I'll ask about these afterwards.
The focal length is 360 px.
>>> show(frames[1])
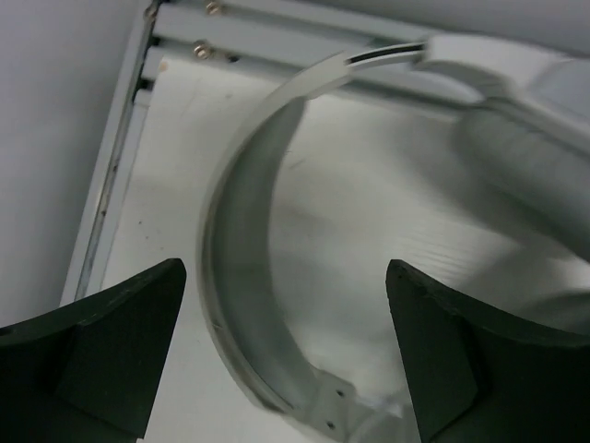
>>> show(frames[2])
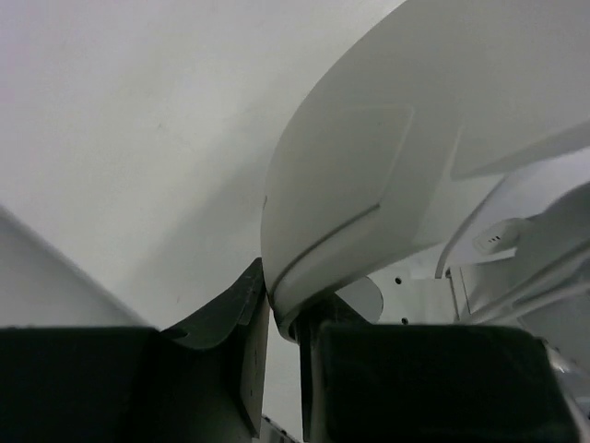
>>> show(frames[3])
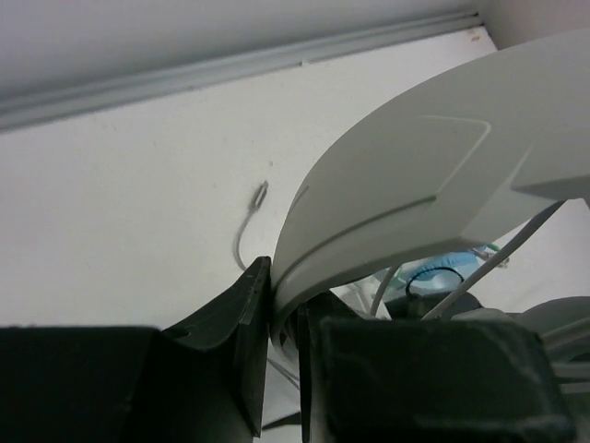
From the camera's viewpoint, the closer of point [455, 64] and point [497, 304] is point [497, 304].
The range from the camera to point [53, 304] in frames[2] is sixteen inches.
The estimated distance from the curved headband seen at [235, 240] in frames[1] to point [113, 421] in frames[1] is four inches.
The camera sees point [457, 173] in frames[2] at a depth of three inches.
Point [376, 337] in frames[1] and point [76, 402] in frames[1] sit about six inches from each other.
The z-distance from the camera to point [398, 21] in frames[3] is thirty inches.
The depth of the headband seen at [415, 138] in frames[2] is three inches.
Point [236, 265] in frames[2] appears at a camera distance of fourteen inches.
